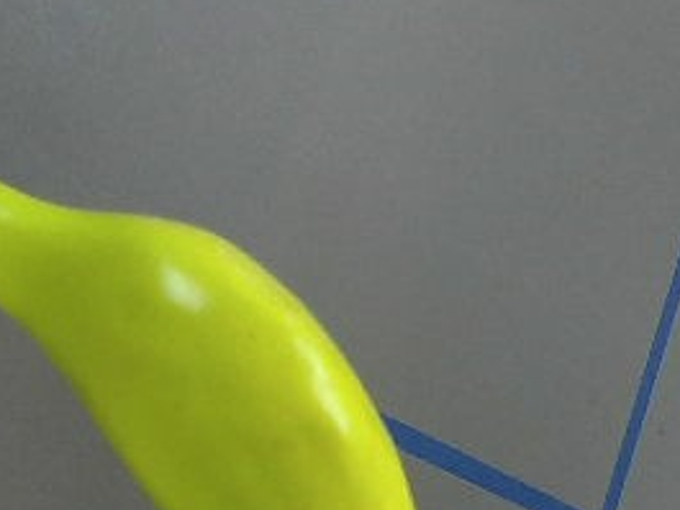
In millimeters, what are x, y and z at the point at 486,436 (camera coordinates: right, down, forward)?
(61, 77, 513)

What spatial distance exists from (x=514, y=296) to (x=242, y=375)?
1.223 ft

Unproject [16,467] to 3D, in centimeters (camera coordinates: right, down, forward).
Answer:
(-10.3, 6.8, 37.0)

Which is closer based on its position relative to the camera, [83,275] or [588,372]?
[83,275]

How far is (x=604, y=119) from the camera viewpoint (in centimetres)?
55.3

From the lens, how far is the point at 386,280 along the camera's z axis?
471mm

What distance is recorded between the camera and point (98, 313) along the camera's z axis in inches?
6.32

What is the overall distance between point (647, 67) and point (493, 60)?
0.338 feet

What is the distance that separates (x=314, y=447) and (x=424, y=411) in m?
0.338

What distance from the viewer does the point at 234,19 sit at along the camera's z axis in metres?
0.418

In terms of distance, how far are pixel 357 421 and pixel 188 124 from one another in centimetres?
26.1

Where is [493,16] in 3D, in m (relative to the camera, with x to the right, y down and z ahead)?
(0.062, -0.098, 0.503)

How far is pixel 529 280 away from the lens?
1.722 ft

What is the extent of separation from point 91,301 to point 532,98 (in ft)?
1.260

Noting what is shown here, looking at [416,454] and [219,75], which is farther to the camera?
[416,454]

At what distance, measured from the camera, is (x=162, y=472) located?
159 millimetres

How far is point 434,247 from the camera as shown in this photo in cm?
48.7

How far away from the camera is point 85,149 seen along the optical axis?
1.250ft

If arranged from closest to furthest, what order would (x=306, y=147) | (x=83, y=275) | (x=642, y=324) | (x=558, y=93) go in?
(x=83, y=275), (x=306, y=147), (x=558, y=93), (x=642, y=324)

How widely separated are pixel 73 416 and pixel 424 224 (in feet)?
0.558

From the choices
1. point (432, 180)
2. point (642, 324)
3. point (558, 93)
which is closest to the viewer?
point (432, 180)

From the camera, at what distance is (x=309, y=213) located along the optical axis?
443 mm

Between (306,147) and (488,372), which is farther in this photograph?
(488,372)
